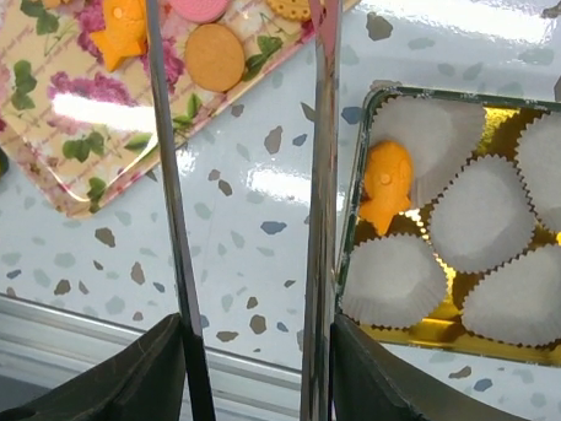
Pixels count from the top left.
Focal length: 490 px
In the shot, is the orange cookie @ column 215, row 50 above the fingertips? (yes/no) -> Yes
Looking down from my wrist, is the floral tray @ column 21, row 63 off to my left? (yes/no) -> Yes
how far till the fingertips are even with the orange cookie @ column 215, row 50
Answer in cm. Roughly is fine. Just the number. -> 24
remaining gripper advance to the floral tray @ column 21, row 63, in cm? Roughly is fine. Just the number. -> 26
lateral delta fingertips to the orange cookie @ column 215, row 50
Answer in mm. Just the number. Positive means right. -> -30
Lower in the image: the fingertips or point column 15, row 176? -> The fingertips
